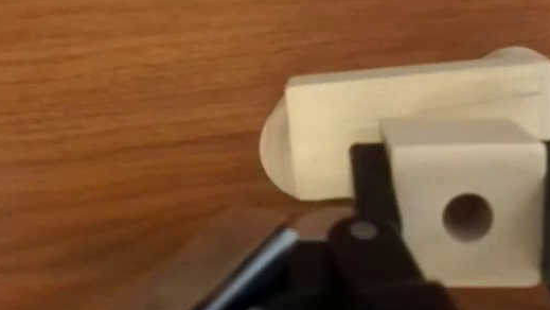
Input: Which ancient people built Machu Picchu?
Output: The Incas
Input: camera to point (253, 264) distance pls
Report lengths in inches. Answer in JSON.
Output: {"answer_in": 4.6}
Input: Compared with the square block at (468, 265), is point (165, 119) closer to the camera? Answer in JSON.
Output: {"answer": false}
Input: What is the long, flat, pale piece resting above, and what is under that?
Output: It rests above pale round-edged pieces, which are on a brown wood-grain surface.
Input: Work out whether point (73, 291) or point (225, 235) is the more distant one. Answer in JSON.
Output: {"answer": "point (73, 291)"}
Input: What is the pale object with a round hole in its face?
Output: A wooden block
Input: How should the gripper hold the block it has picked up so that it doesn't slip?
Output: Firmly, by two opposite sides
